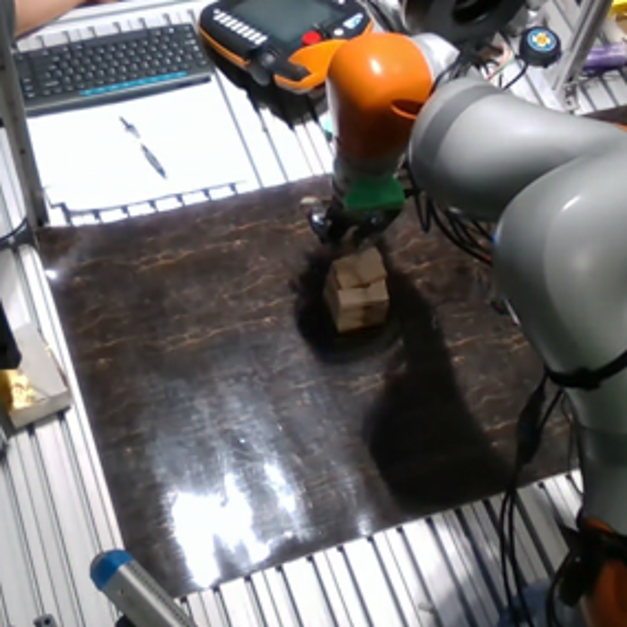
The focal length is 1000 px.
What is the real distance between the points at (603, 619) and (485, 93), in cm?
53.5
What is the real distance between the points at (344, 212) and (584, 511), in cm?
59.2
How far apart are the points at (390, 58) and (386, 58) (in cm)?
0.6
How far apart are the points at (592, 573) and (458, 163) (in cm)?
42.4
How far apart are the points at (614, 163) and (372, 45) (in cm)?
37.5
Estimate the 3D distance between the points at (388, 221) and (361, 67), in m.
0.377
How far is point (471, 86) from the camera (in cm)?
103.2
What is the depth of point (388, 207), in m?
1.458
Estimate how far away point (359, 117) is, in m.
1.153
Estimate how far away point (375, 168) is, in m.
1.264
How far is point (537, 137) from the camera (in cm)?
97.0
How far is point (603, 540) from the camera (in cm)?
96.1
